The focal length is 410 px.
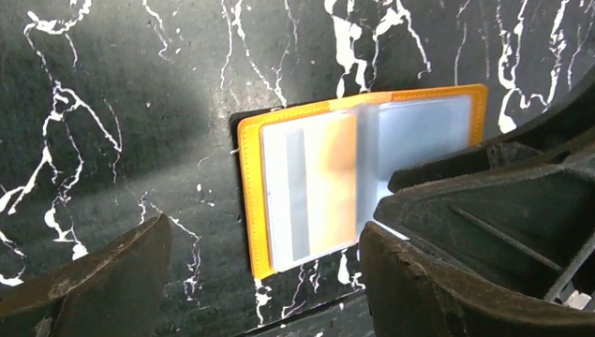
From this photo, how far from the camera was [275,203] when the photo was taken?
234mm

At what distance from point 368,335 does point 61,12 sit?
1.012ft

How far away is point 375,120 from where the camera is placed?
24.4 centimetres

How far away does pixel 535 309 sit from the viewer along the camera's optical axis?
0.072m

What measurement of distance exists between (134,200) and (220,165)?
4.9cm

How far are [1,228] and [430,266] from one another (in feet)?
0.622

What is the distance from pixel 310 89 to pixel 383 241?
0.130 m

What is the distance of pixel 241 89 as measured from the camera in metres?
0.213

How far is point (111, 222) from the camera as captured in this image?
20.3 centimetres

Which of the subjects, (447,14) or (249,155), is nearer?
(249,155)

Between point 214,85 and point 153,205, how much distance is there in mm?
71

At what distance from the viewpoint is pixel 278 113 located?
22.4cm

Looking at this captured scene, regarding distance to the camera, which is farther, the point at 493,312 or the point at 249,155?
the point at 249,155

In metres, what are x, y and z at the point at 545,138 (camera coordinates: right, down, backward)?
(0.125, -0.015, -0.213)

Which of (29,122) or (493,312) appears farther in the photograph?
(29,122)

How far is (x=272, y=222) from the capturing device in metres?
0.237

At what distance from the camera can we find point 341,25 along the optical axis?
0.748ft

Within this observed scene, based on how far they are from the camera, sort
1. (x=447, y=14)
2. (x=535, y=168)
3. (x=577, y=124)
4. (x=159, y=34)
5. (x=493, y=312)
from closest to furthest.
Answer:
(x=493, y=312) < (x=535, y=168) < (x=159, y=34) < (x=577, y=124) < (x=447, y=14)

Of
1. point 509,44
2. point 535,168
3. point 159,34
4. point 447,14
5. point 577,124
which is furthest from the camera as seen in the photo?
point 509,44

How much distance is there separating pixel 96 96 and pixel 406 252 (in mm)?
152

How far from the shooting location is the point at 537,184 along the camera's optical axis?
17.0cm

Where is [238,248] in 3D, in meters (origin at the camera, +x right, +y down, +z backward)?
(-0.036, 0.049, -0.245)

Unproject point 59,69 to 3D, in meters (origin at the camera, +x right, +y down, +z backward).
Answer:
(-0.105, -0.043, -0.171)
